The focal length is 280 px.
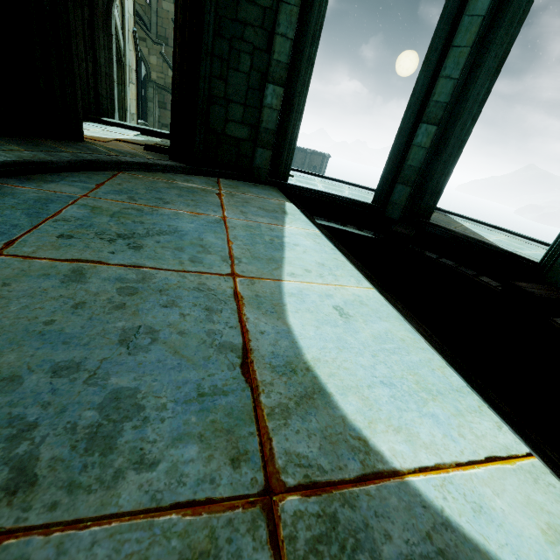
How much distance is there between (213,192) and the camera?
190 inches

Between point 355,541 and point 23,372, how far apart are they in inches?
57.3

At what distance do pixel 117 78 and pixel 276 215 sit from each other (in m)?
13.4

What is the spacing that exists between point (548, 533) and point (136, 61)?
64.8ft

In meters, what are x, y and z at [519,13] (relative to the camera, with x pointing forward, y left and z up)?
(4.77, -4.08, 4.54)

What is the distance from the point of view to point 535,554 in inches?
40.1

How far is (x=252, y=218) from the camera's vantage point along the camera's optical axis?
3.96 metres

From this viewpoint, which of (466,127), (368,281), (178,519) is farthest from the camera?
(466,127)

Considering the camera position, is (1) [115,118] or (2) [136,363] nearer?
(2) [136,363]

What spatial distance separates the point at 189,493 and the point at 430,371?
1.55 m

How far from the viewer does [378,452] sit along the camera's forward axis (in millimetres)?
1233

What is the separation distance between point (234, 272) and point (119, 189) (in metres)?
2.51

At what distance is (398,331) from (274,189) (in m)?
4.95

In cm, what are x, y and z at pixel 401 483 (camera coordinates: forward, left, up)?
(114, -49, -83)

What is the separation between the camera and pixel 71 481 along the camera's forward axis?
906 millimetres

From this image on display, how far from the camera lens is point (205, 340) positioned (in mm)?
1605

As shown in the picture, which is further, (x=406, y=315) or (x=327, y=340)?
(x=406, y=315)

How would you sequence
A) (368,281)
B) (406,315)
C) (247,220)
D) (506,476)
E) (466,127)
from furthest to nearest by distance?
1. (466,127)
2. (247,220)
3. (368,281)
4. (406,315)
5. (506,476)

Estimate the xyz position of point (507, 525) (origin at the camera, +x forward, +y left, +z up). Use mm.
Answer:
(1086, -884, -952)

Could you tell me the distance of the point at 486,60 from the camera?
509cm

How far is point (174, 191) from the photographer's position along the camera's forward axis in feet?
14.1

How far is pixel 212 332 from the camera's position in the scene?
5.52 ft
